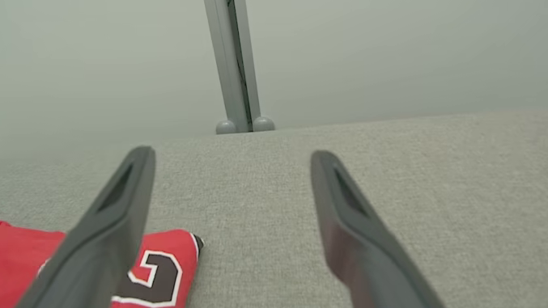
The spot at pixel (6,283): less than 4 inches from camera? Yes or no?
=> No.
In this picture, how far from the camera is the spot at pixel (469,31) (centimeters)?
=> About 63.1 centimeters.
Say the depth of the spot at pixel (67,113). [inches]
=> About 29.2 inches.
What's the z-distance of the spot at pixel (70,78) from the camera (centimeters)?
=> About 70.2 centimeters.
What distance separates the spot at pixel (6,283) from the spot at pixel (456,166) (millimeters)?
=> About 327 millimeters.
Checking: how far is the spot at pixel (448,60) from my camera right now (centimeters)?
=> About 65.8 centimeters.
